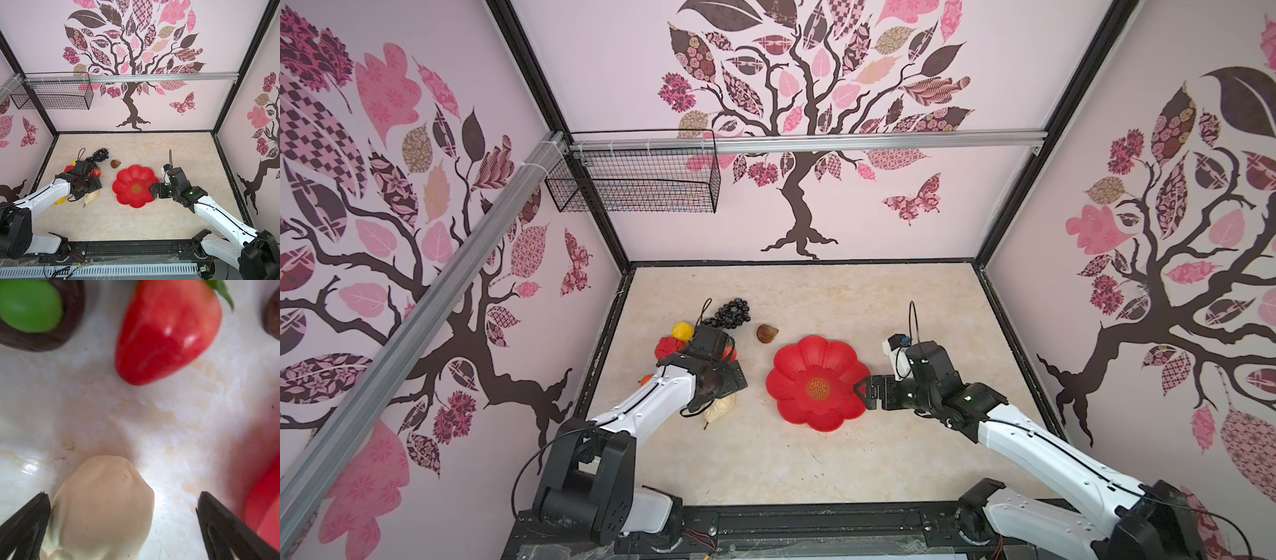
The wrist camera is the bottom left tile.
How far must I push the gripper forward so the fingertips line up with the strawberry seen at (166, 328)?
3.5 centimetres.

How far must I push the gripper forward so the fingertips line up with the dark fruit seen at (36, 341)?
2.5 centimetres.

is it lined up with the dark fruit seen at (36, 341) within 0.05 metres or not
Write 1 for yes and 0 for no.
0

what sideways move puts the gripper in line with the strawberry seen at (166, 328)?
2.5 centimetres right.

